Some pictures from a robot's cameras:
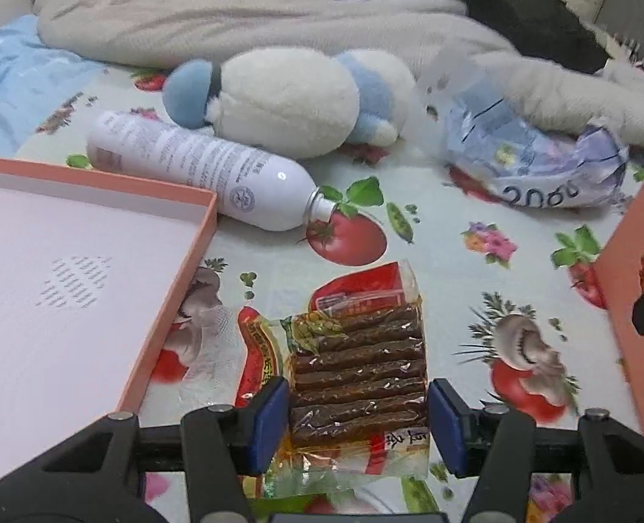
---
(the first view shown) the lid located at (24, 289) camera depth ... 29.0 cm.
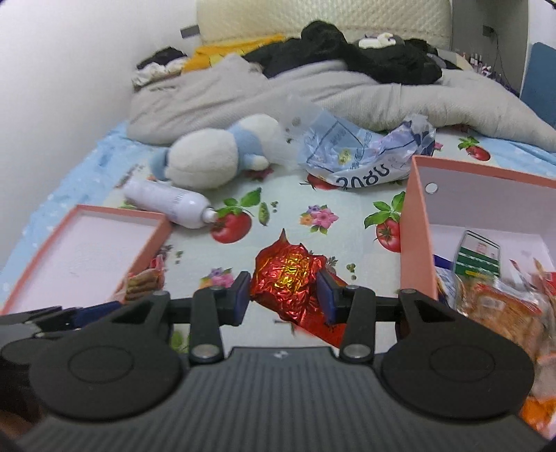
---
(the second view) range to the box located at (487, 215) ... 31.0 cm.
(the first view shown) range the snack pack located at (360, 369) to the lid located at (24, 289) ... 27.0 cm.
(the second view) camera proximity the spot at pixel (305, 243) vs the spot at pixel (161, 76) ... The spot at pixel (305, 243).
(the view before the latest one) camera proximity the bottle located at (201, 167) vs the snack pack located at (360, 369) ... The snack pack.
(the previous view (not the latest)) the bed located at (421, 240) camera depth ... 39.9 cm.
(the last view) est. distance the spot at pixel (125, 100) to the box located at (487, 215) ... 201.2 cm.
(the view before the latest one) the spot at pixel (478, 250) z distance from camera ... 40.2 cm.
